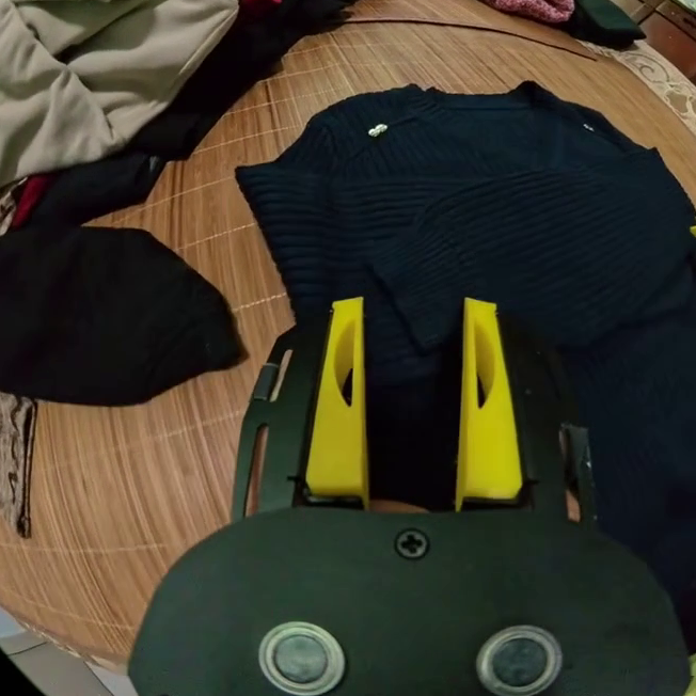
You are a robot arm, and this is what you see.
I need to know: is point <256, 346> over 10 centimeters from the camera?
Yes
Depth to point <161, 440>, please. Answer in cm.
16.8 centimeters from the camera.
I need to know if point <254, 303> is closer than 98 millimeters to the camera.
No
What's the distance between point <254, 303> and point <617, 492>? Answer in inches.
~10.8 inches
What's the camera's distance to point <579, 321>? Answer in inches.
About 6.1 inches from the camera.
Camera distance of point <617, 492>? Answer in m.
That's 0.137 meters.
